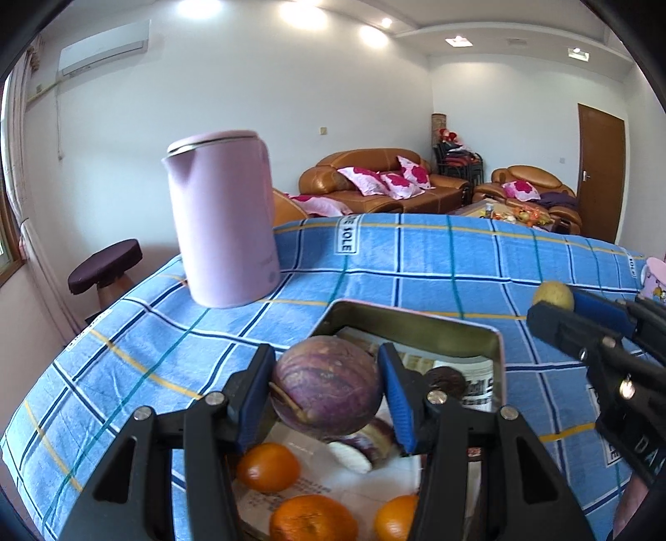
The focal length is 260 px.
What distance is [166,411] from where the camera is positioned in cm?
17.6

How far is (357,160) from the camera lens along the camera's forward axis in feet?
7.97

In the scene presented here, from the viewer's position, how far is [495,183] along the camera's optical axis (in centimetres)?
279.1

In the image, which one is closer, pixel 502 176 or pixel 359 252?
pixel 359 252

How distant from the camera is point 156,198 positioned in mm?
1585

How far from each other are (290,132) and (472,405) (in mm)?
2562

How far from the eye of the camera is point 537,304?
88 mm

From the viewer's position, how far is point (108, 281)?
113.0 centimetres

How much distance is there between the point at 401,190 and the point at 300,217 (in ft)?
5.28

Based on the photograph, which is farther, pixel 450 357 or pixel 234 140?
pixel 234 140

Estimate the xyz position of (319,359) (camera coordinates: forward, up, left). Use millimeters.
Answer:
(95, -28, 2)

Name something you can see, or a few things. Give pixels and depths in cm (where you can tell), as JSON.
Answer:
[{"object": "round purple fruit", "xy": [327, 393], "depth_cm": 8.7}, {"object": "pink cup", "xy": [656, 279]}, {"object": "rectangular metal tin", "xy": [416, 323], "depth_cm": 20.5}, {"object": "cut purple fruit", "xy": [366, 447], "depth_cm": 12.3}, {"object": "pink kettle", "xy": [223, 221], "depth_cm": 26.8}, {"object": "dark stool", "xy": [104, 269]}]

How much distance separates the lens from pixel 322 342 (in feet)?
0.34

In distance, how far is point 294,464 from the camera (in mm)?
125

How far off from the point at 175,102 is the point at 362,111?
2.12 meters

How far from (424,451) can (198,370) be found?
0.23 meters

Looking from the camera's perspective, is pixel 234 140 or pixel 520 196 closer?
pixel 234 140

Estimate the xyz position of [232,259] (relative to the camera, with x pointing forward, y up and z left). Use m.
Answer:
(0.291, 0.030, 0.112)
